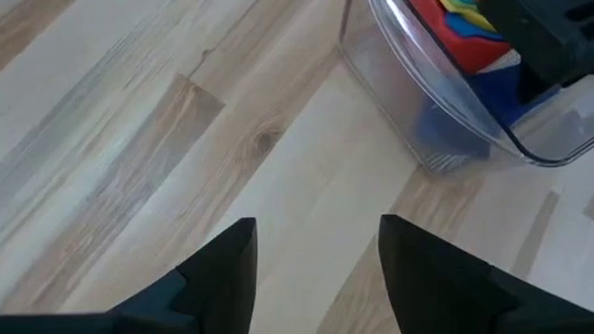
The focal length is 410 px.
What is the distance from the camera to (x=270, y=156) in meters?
0.273

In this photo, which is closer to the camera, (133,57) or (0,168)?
(0,168)

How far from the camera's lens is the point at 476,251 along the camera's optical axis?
0.911ft

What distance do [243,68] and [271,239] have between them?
4.75 inches

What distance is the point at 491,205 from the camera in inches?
11.34

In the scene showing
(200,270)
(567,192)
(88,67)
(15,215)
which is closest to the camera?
(200,270)

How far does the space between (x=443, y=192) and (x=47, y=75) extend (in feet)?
0.920

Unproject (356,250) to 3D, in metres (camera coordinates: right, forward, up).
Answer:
(0.038, 0.265, -0.054)

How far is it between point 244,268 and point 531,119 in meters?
0.296

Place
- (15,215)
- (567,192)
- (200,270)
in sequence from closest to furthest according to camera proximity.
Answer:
1. (200,270)
2. (15,215)
3. (567,192)

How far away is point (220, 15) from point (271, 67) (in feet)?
0.180

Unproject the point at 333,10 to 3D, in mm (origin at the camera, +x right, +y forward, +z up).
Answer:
(27, 309, 119)

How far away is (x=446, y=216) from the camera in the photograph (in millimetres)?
281

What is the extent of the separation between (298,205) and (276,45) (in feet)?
0.385

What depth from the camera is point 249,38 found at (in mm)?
293

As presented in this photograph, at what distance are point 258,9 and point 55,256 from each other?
0.216 m

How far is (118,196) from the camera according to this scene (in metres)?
0.250

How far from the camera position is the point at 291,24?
301 mm

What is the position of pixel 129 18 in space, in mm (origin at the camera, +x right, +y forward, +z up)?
(-119, 282, 106)

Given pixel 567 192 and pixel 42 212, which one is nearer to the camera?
pixel 42 212

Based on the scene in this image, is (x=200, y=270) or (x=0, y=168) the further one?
(x=0, y=168)

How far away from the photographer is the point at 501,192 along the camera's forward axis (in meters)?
0.292

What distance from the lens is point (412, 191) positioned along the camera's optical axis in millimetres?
282
